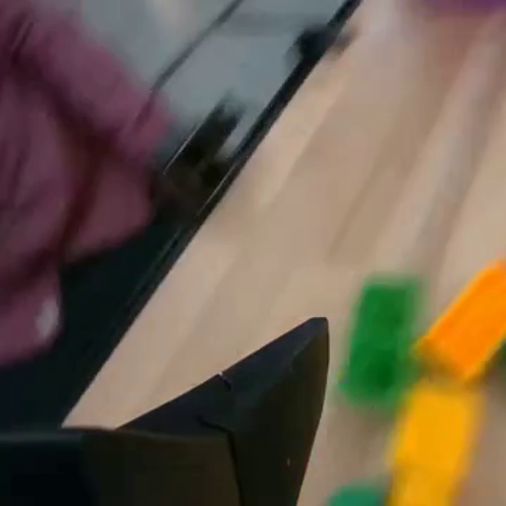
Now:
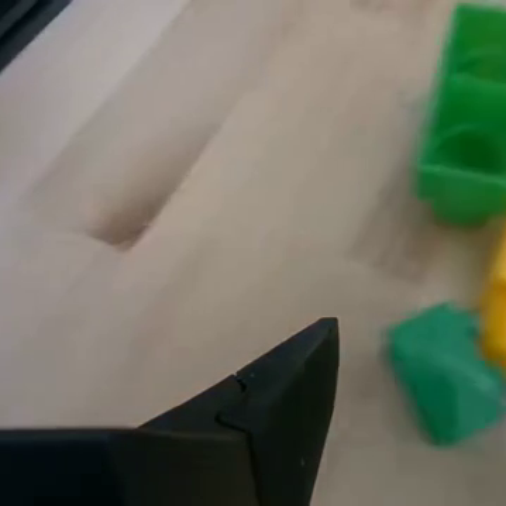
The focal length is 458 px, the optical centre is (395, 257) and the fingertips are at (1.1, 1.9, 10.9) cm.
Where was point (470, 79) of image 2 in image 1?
[375, 326]
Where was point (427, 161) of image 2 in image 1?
[348, 385]
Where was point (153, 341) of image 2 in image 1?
out of view
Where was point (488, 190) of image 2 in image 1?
[384, 402]
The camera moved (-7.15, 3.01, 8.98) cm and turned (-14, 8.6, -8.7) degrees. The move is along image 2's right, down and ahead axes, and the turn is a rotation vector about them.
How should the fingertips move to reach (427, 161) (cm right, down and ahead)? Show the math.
Same point in image 1: (348, 385)
Lens distortion: small
Without the rotation = (348, 385) rotated by (14, -8.6, 8.7) degrees = (269, 258)
Parallax in x = 269 - 427 = -158 px
Pixels from centre = 269 - 395 = -126 px
Depth = (focal length * move right - pixels from centre * move ahead) / parallax = (458 * (-7.15) - (-126) * 8.98) / (-158) = (-3274.7 - (-1131.48)) / (-158) = -2143.22 / (-158) = 13.6 cm
Right of the camera = (x - centre x) * depth / focal length = (427 - 395) * 13.6 / 458 = 1.0 cm
Down from the camera = (y - centre y) * depth / focal length = (161 - 257) * 13.6 / 458 = -2.9 cm
Offset = (right, down, depth) - fingertips = (1.0, -2.9, 13.6) - (1.1, 1.9, 10.9) = (-0.1, -4.8, 2.7) cm
Between the fingers? no
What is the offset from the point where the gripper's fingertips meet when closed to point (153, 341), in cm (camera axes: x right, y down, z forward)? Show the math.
Same point in image 1: out of view, so can't triangulate
Depth by eye ~ 14.9 cm
Right of the camera = (x - centre x) * depth / focal length = (153 - 395) * 14.9 / 458 = -7.9 cm
Down from the camera = (y - centre y) * depth / focal length = (341 - 257) * 14.9 / 458 = 2.7 cm
Offset = (right, down, depth) - fingertips = (-7.9, 2.7, 14.9) - (1.1, 1.9, 10.9) = (-9.0, 0.8, 4.0) cm
Between the fingers? no
